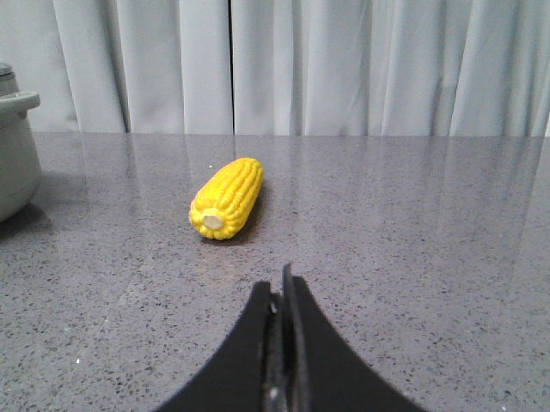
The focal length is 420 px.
how far is the corn in front of gripper along the direction its pointing
A) 6 centimeters
B) 12 centimeters
C) 23 centimeters
D) 45 centimeters
Answer: C) 23 centimeters
The pot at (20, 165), left or right of the fingertips, and how much?
A) 23 centimeters to the right
B) 23 centimeters to the left
Answer: B) 23 centimeters to the left
What lateral correction lines the TCP up with the corn?
A) 5 centimeters to the left
B) 5 centimeters to the right
Answer: A) 5 centimeters to the left
